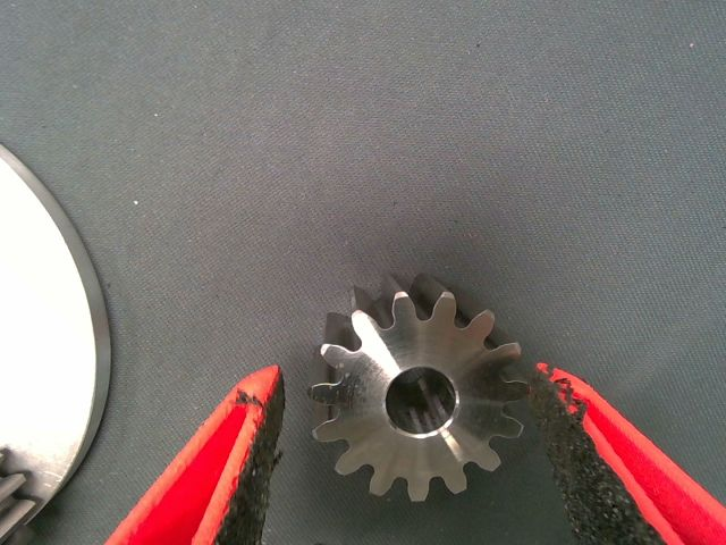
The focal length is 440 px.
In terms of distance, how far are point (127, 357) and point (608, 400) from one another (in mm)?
135

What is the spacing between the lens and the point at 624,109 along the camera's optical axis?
119 mm

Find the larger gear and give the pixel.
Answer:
(414, 399)

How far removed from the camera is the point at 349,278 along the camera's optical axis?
0.119 meters

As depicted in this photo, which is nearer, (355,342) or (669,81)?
(355,342)

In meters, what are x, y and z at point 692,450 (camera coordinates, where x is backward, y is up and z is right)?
(-0.127, -0.054, 0.095)

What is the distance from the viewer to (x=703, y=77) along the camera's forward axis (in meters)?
0.119

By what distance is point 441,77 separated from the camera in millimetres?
117

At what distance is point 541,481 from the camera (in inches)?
4.92

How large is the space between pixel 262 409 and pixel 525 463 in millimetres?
84

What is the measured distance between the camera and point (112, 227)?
115mm

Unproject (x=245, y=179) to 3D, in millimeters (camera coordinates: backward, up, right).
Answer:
(-118, 23, -34)

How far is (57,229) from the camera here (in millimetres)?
111

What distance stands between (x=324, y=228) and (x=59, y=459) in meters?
0.092

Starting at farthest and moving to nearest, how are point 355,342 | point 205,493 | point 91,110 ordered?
point 91,110 > point 355,342 > point 205,493

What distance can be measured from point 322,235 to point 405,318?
0.134ft

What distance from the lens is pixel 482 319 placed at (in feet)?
0.297

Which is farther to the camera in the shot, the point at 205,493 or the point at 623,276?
the point at 623,276
